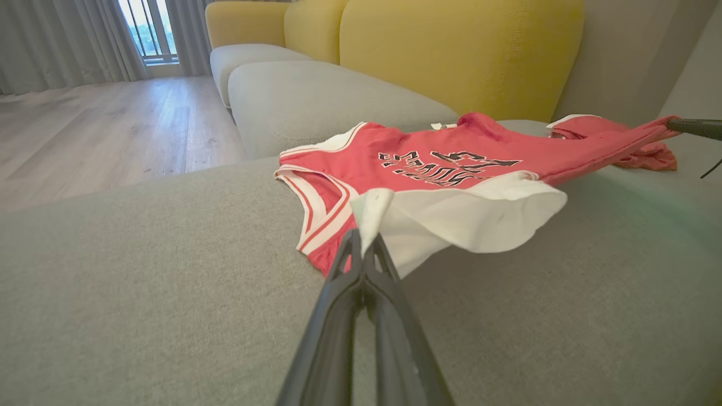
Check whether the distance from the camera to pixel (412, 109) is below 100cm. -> Yes.
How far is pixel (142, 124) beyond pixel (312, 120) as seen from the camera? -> By about 97.3cm.
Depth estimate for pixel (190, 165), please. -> Close to 118.5cm.
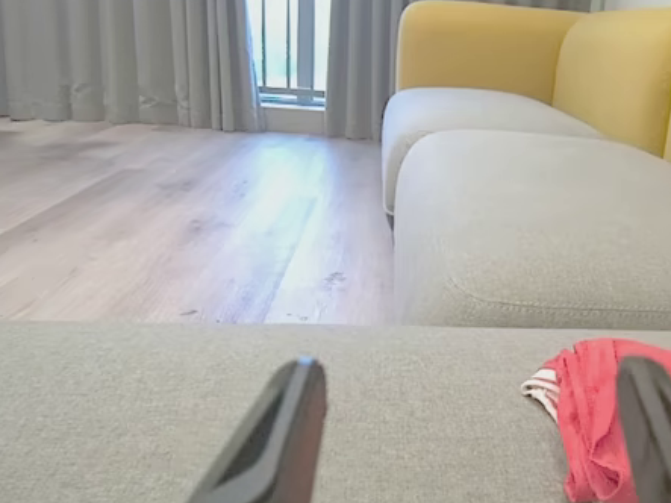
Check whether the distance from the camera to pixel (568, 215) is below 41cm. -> No.
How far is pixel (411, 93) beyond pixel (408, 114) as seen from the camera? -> By about 52.8cm.
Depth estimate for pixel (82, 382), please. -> Close to 41.1cm.
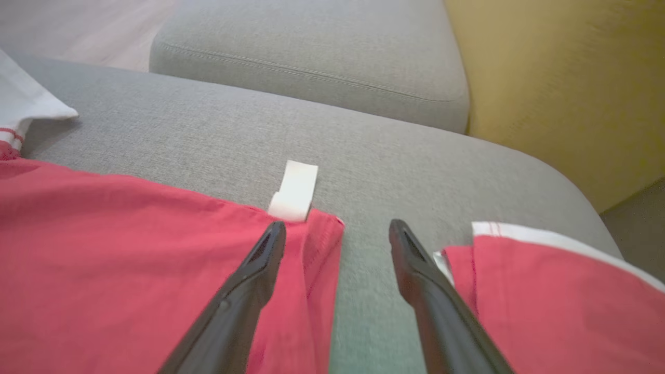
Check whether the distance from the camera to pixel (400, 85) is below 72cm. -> Yes.
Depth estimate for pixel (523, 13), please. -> Close to 35.3cm.
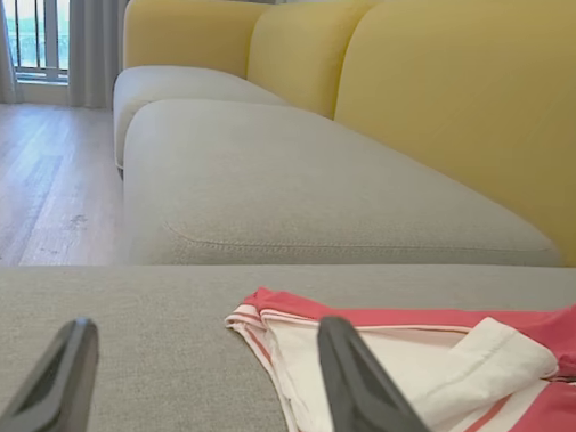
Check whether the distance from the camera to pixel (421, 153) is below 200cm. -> Yes.
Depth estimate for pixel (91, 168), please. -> Close to 213.1cm.
